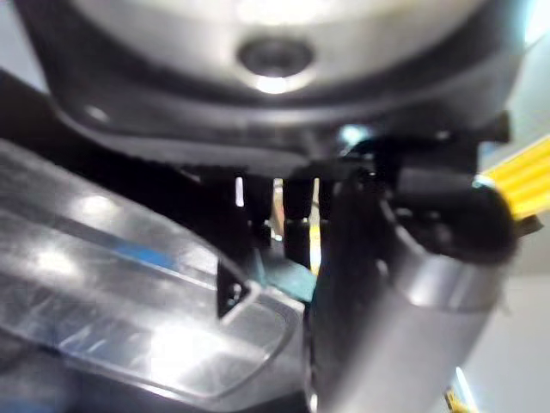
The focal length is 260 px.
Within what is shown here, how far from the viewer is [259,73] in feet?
0.149

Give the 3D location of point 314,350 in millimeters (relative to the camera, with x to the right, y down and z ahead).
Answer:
(8, 37, 73)

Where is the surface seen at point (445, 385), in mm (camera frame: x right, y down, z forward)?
(31, 32, 50)

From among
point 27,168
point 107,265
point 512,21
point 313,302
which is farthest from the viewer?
point 107,265

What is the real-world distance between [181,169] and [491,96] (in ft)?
0.245

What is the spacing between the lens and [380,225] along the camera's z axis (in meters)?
0.047

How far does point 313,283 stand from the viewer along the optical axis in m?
0.102

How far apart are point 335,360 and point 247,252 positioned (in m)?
0.041

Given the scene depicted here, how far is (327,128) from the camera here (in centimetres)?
5.1

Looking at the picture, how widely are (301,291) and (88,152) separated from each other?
0.075 meters

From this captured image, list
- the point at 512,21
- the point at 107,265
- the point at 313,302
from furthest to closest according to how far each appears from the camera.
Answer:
the point at 107,265 > the point at 313,302 > the point at 512,21

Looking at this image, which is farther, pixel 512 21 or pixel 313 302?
pixel 313 302

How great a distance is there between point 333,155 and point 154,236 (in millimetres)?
99

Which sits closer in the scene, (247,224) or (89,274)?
(247,224)

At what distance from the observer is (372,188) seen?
0.169 ft

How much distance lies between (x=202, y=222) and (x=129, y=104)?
0.035 metres

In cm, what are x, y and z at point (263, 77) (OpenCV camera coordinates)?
(-0.4, -2.5, 4.6)

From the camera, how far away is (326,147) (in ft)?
0.176

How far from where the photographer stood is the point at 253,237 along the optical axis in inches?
3.61

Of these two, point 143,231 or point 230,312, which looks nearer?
point 230,312

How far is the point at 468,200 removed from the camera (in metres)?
0.047

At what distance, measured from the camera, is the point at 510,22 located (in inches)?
1.62
